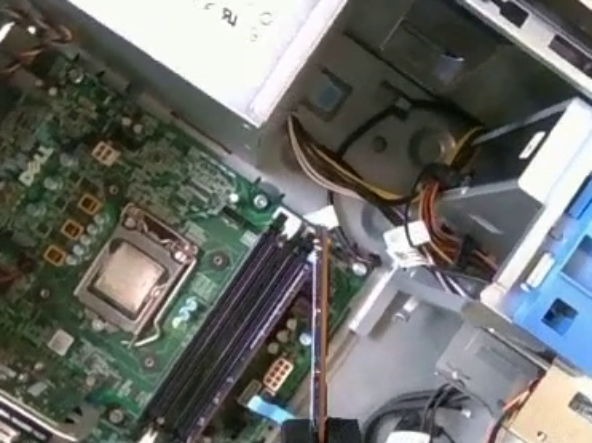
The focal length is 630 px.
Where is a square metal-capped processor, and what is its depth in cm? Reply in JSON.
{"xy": [147, 257], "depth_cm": 37.5}
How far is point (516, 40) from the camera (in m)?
0.23
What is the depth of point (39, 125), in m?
0.37
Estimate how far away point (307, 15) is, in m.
0.23
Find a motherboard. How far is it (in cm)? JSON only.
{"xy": [80, 335], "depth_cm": 38.2}
